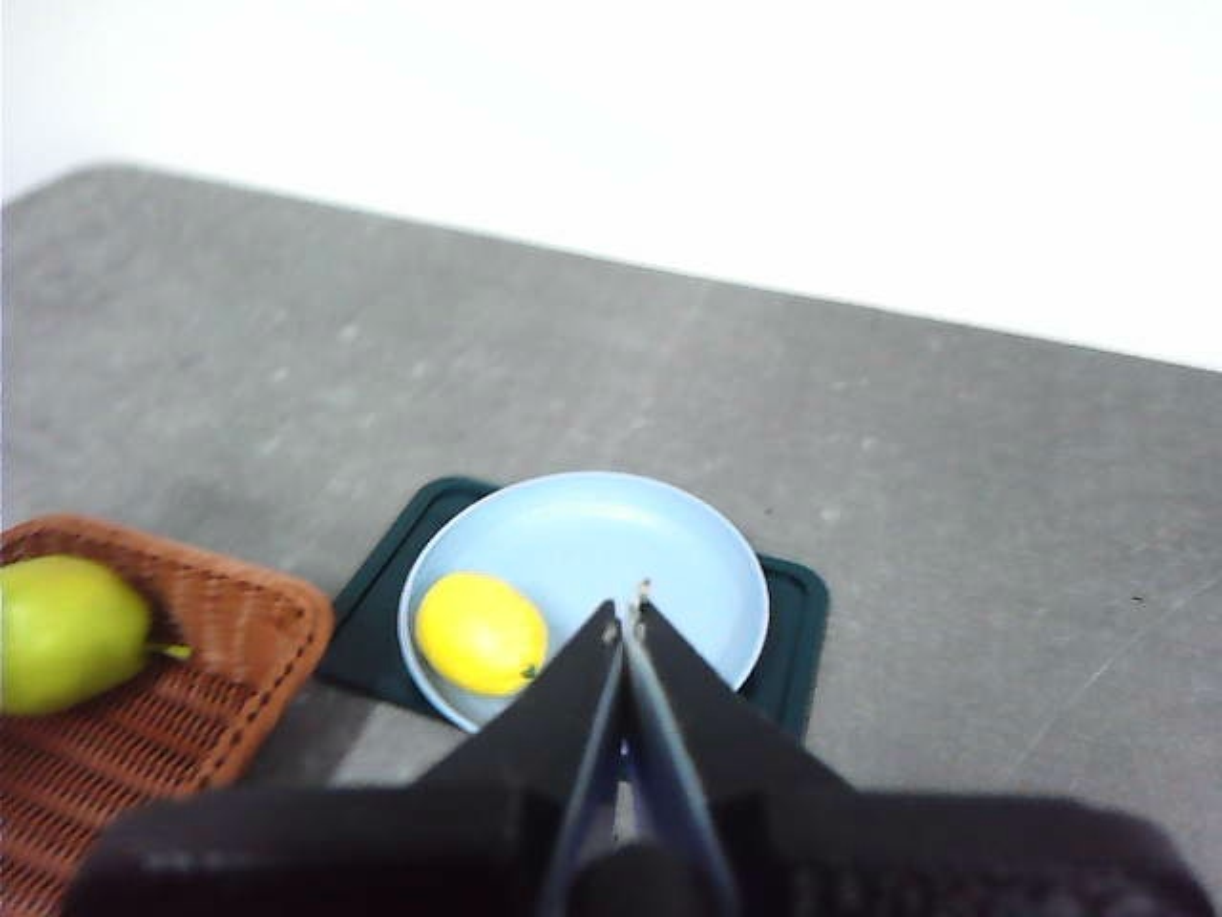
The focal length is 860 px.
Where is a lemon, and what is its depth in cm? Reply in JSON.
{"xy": [480, 635], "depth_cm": 41.6}
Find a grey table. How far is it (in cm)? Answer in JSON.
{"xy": [993, 480], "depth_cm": 60.0}
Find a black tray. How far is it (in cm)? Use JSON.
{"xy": [793, 642], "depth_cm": 48.3}
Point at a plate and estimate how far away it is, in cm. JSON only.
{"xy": [650, 543], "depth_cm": 52.4}
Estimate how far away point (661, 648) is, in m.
0.110
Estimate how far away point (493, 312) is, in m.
0.739
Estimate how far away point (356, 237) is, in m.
0.826
